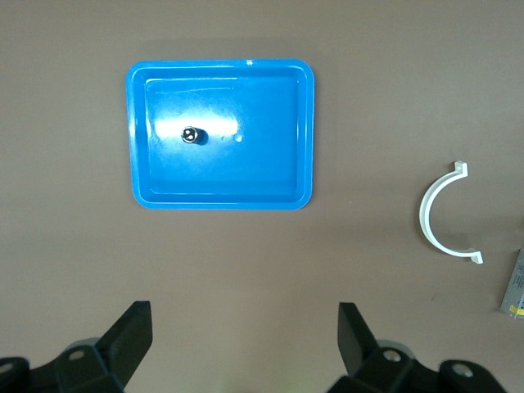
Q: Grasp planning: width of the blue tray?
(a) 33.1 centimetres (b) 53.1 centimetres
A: (a)
